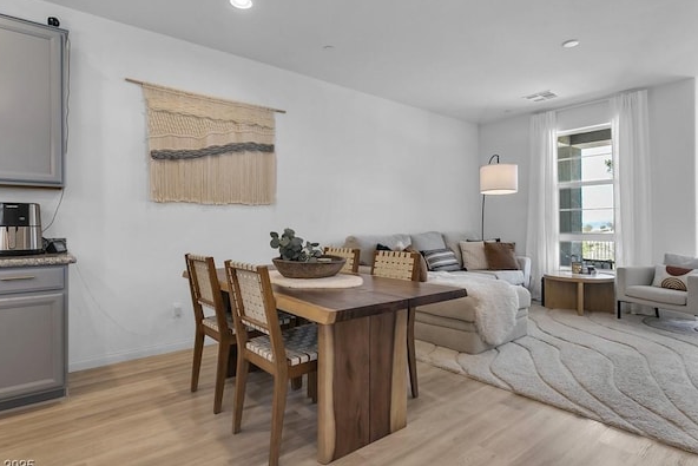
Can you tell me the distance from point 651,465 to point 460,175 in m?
4.84

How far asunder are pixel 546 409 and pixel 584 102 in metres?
4.44

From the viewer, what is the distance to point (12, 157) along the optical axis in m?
2.49

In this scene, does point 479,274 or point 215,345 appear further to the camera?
point 479,274

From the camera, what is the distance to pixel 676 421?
7.17ft

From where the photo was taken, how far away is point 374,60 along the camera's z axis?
394 centimetres

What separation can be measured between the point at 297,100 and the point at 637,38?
10.3ft

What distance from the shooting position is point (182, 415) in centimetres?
228

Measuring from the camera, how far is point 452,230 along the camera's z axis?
611cm

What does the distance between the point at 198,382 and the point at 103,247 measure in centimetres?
130

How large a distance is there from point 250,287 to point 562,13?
306 cm

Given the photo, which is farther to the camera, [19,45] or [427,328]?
[427,328]

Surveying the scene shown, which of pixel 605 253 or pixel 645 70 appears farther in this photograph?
pixel 605 253

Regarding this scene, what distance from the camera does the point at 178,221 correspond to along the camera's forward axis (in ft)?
11.3

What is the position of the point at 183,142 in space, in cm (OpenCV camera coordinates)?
(-142, -78, 344)

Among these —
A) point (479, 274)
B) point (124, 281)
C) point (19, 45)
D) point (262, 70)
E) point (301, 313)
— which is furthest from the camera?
point (479, 274)

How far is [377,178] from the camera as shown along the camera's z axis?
16.7 feet

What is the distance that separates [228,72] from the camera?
3740 millimetres

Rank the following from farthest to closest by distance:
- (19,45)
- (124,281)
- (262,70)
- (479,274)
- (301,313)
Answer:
(479,274) > (262,70) > (124,281) > (19,45) > (301,313)

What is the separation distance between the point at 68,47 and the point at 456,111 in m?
4.61

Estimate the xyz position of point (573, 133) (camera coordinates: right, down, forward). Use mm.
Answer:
(3122, -1380, 5633)

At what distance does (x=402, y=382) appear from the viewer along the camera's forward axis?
7.01 ft

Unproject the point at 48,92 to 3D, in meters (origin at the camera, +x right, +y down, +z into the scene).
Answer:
(-1.95, -0.91, 2.59)
